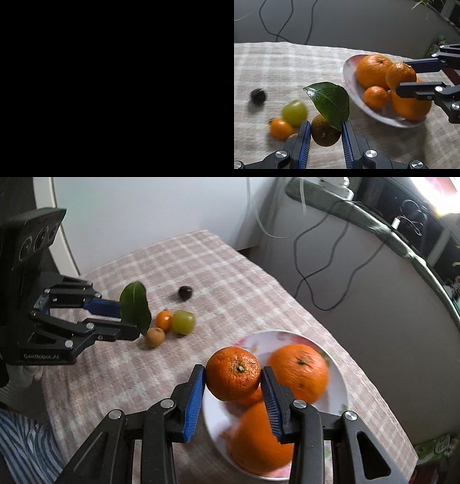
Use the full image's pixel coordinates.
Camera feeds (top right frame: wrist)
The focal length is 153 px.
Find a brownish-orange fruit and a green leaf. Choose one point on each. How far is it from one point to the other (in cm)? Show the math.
Brownish-orange fruit: pixel (325, 132), depth ~ 11.0 cm
Green leaf: pixel (330, 101), depth ~ 10.5 cm
Gap across the image ~ 2.4 cm
Depth gap = 11.0 - 10.5 = 0.5 cm
Straight-line distance = sqrt(gap across the image**2 + depth gap**2) = sqrt(2.4**2 + 0.5**2) = 2.5 cm
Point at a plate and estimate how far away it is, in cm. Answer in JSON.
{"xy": [348, 69], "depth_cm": 26.2}
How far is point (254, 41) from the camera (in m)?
0.550
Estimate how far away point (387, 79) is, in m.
0.166
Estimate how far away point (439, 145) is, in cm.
20.9
